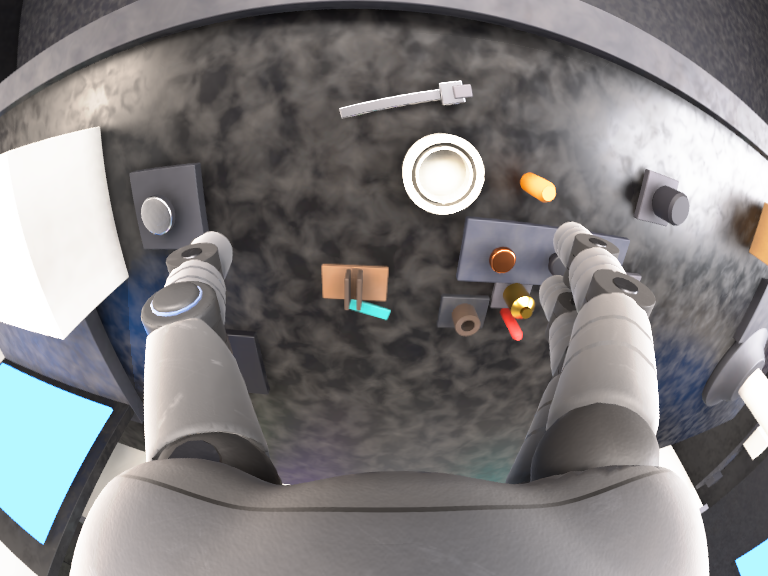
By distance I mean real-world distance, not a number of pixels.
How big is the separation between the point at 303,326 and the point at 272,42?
0.40 meters

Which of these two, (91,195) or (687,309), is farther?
(687,309)

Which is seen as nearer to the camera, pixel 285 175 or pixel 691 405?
pixel 285 175

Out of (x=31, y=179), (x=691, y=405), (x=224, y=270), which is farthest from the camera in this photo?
(x=691, y=405)

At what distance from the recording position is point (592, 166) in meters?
0.36

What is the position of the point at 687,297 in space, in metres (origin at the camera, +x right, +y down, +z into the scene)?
(0.636, 0.020, 0.472)

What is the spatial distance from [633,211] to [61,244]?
0.83 m

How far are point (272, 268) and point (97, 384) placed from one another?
1.965ft

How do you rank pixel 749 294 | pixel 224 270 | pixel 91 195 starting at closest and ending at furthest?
1. pixel 224 270
2. pixel 91 195
3. pixel 749 294

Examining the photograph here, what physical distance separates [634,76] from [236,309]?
692 millimetres

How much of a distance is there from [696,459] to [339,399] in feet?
10.93

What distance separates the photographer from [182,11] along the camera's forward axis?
0.759ft

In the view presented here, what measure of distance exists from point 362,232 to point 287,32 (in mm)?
273

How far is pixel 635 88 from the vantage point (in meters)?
0.30

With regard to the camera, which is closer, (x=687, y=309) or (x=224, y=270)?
(x=224, y=270)

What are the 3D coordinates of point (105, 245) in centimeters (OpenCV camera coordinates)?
(-43.6, -6.7, 37.6)

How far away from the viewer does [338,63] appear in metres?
0.31

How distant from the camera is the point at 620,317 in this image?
0.217 ft

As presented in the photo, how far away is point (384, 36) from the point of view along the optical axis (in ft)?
0.96

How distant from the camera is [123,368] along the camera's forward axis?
56.0cm

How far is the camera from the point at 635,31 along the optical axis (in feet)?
0.76

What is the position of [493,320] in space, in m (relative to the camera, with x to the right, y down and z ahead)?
(0.171, 0.051, 0.488)

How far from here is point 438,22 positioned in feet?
0.92
